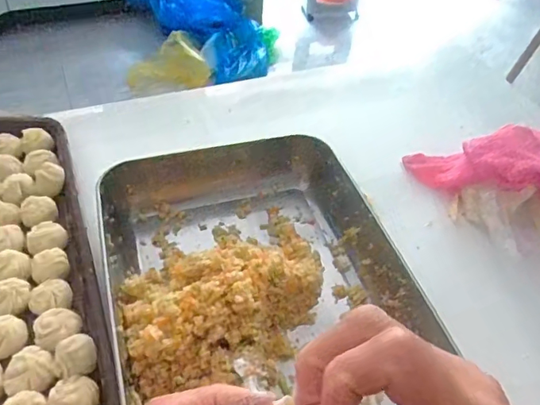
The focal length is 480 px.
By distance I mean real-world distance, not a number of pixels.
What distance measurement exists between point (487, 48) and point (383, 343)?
252.7 centimetres

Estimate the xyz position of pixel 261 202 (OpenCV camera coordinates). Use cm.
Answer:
(-0.7, 0.0, 42.0)

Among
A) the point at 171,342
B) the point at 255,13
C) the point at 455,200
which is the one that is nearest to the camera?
the point at 171,342

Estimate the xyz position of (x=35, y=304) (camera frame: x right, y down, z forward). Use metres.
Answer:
(-0.158, 0.069, 0.321)

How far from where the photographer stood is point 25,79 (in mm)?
1722

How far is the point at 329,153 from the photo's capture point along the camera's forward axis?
40.5 centimetres

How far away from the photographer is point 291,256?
0.375 metres

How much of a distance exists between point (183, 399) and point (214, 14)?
1794 millimetres

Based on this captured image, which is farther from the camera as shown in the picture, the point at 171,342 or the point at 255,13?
the point at 255,13

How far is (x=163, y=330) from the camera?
292 millimetres

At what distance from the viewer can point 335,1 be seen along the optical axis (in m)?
2.306

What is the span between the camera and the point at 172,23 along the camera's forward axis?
5.894ft

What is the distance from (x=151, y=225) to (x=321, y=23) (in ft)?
7.141

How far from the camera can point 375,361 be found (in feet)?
0.544

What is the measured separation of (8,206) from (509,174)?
0.400 m

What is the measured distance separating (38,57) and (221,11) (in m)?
0.688

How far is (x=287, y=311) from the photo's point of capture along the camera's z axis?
0.339m

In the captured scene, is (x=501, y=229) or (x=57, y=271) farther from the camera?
(x=501, y=229)

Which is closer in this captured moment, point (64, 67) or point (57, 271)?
point (57, 271)

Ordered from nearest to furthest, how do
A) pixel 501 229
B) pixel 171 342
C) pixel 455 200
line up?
1. pixel 171 342
2. pixel 501 229
3. pixel 455 200

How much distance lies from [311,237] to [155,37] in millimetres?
1618

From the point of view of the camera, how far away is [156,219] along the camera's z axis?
1.332 ft

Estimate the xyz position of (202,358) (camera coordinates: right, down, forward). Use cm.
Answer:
(-4.2, 9.6, 29.2)
